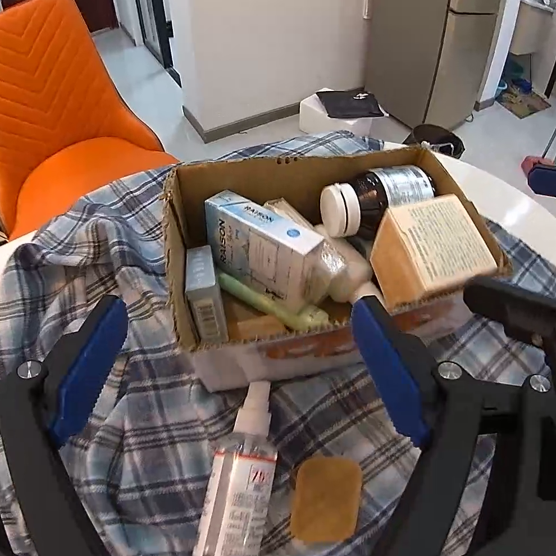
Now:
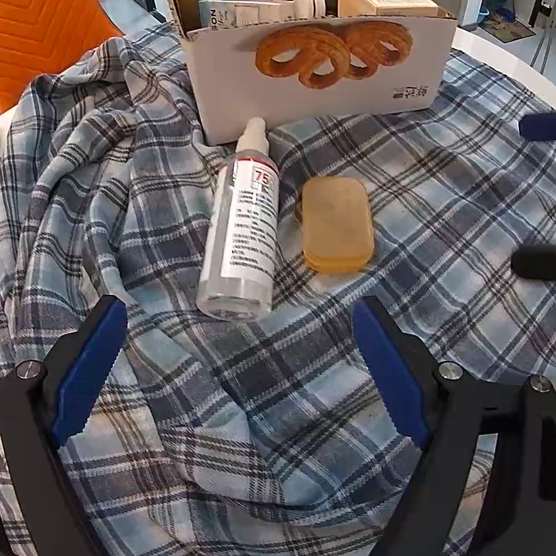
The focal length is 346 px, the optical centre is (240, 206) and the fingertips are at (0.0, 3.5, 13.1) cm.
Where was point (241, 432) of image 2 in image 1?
out of view
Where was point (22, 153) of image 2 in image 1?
[9, 347]
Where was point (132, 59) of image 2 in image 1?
[124, 264]
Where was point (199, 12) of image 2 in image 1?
[205, 216]
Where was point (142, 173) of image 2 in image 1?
[137, 424]
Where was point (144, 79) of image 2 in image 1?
[138, 293]
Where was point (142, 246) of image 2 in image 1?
[139, 499]
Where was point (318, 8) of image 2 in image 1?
[350, 220]
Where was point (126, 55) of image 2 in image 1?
[117, 254]
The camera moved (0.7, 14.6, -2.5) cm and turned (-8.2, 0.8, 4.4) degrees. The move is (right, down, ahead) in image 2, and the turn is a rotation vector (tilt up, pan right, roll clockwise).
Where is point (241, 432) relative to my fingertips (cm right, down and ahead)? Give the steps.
Same point in image 1: out of view, so can't triangulate
Depth by eye ≈ 13.2 cm
Right of the camera ≈ 0.1 cm
Down from the camera ≈ 10.2 cm
Offset = (right, down, depth) - fingertips = (0.1, 10.2, 13.2) - (0.0, 3.5, 13.1) = (0.1, 6.7, 0.1) cm
Between the fingers? no
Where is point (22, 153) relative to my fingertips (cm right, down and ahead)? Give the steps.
Same point in image 1: (9, 347)
Lens distortion: too large to triangulate
Depth by eye ≈ 26.0 cm
Right of the camera ≈ -19.3 cm
Down from the camera ≈ -4.7 cm
Offset = (right, down, depth) - fingertips = (-19.3, -4.7, 26.0) - (0.0, 3.5, 13.1) = (-19.3, -8.2, 12.9) cm
Between the fingers? no
